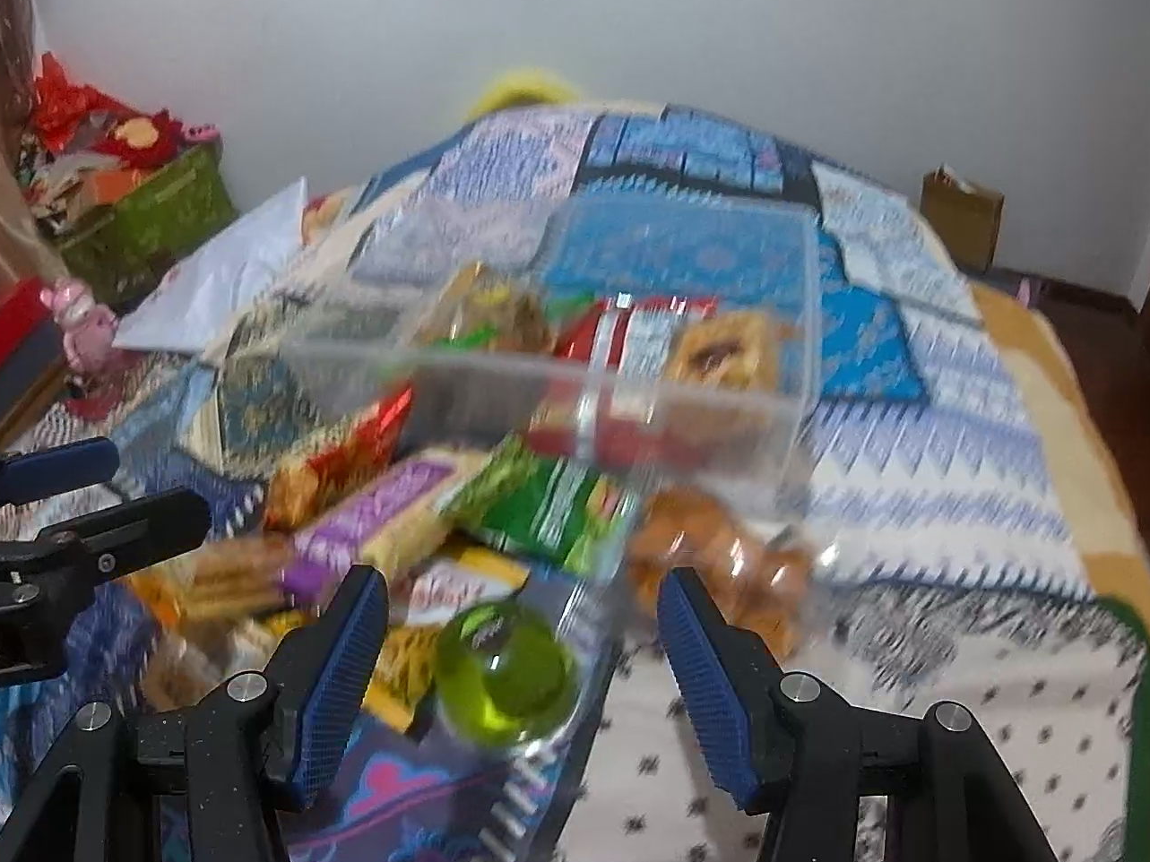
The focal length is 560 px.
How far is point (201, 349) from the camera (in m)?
0.768
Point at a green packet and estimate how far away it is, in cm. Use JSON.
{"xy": [547, 507], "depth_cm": 21.5}
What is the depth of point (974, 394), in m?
0.232
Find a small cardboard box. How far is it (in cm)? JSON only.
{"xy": [965, 211], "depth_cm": 82.6}
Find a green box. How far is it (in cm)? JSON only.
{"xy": [124, 245], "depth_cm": 116.1}
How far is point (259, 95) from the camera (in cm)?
124.3
